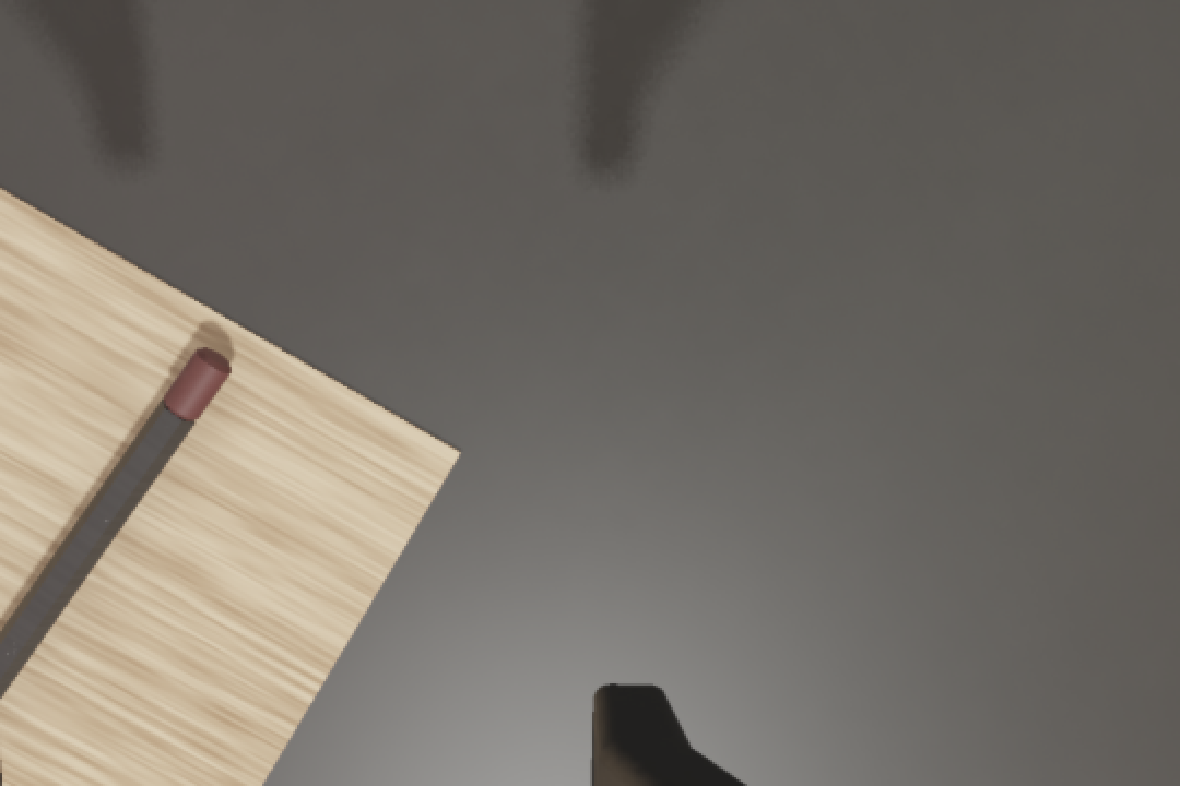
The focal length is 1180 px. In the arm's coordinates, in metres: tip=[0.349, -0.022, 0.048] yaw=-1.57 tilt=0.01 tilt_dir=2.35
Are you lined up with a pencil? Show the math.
Pencil: pixel (103, 516)
Spot straight below the gripper: (394, 523)
Error right in the image ~ -0.061 m
Error up in the image ~ 0.004 m
Image right, in the arm's axes = (cos(yaw), sin(yaw)) = (cos(-1.57), sin(-1.57)) = (0.001, -1.000)
Image up, in the arm's axes = (-sin(yaw), cos(yaw)) = (1.000, 0.001)
Move = error right * image right + error up * image up = -0.061 * (0.001, -1.000) + 0.004 * (1.000, 0.001) = (0.004, 0.061) m
Target = tip + move = (0.349, -0.022) + (0.004, 0.061) = (0.353, 0.039) m
Distance to move = sqrt(0.004**2 + 0.061**2) = 0.061 m
Lined up (within 0.02 m)? 0.061 >= 0.02, so no
